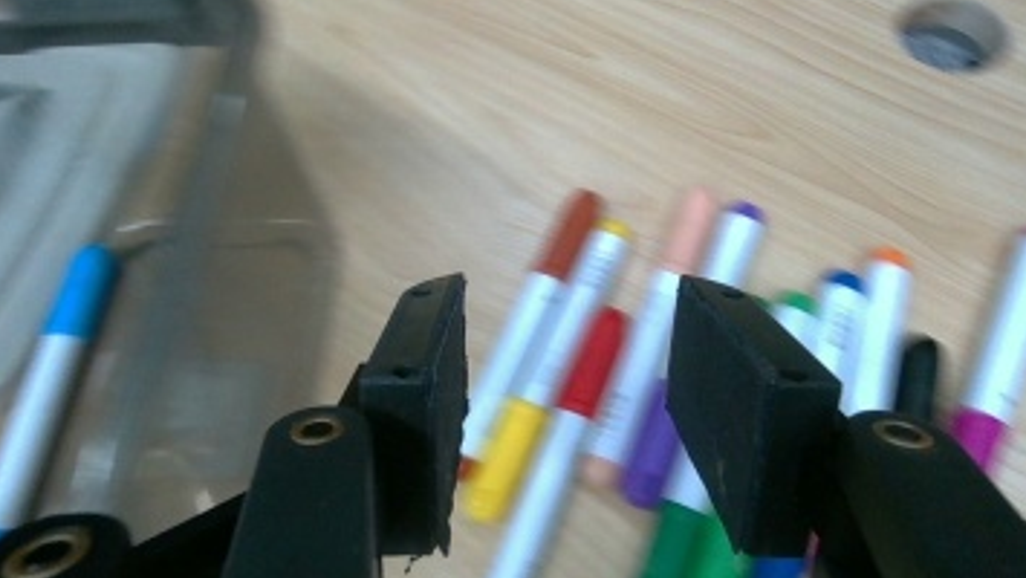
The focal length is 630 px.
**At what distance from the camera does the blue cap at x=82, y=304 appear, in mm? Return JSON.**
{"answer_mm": 285}

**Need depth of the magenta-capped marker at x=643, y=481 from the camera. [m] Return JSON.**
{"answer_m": 0.226}

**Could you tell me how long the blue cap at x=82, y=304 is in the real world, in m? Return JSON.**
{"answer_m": 0.043}

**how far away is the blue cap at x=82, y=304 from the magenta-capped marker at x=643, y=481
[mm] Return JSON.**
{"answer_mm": 257}

